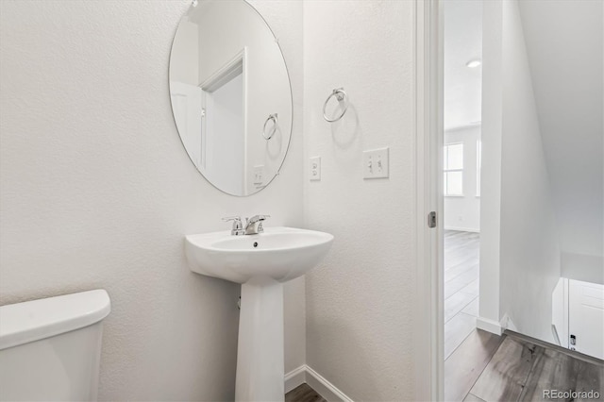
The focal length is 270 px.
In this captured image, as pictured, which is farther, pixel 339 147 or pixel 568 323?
pixel 568 323

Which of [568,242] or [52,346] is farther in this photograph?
[568,242]

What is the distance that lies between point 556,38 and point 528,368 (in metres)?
2.36

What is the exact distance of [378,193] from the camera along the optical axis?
3.59ft

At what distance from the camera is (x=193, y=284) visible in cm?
108

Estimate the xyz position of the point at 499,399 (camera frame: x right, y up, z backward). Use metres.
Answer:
(0.97, -0.97, -1.32)

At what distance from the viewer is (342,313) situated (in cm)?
125

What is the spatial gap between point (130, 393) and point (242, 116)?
114cm

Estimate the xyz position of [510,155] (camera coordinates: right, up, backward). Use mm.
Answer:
(1494, 329, -1938)

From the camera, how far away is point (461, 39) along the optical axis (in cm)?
261

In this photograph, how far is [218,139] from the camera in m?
1.18

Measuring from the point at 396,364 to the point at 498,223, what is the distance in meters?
1.33

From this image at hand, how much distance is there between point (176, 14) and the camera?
104cm

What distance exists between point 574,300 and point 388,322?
14.2ft

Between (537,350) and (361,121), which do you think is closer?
(361,121)

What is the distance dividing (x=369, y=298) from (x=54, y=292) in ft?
3.56

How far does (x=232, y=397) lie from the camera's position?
1.18 meters

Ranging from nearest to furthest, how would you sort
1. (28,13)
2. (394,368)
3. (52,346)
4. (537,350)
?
(52,346) < (28,13) < (394,368) < (537,350)

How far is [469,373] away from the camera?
152 cm

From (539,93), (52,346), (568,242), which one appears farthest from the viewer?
(568,242)

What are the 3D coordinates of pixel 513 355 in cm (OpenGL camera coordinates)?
(130, -95, -166)

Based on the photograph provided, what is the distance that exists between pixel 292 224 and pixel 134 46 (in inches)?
37.9

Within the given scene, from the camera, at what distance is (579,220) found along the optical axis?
317 centimetres
